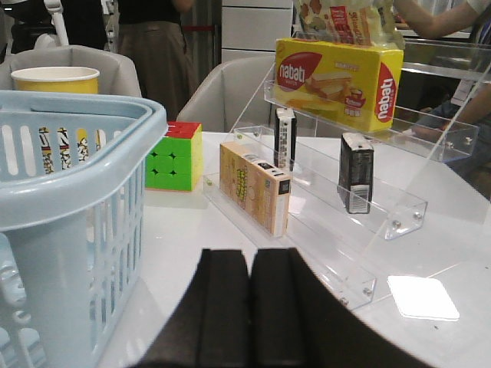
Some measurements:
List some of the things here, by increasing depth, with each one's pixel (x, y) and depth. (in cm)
light blue plastic basket: [72, 169]; 20.5 cm
black small box: [355, 184]; 38.6 cm
yellow nabati box: [354, 86]; 43.7 cm
snack bag: [361, 22]; 46.0 cm
black small box: [285, 119]; 47.8 cm
beige small box: [260, 188]; 48.4 cm
red and green cube: [176, 162]; 58.6 cm
beige chair: [118, 76]; 103.5 cm
beige chair: [221, 98]; 105.3 cm

